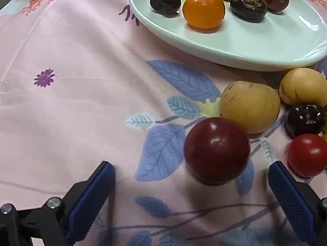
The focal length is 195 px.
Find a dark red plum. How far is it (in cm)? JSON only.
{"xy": [216, 151], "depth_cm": 9.8}
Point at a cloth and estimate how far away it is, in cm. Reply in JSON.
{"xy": [48, 103], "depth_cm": 14.1}
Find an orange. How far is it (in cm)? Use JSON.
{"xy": [204, 10], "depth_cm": 17.7}
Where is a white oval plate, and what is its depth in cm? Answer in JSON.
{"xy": [269, 45], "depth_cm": 19.7}
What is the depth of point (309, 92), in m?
0.129
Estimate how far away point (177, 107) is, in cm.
14.5
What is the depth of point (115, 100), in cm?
14.9
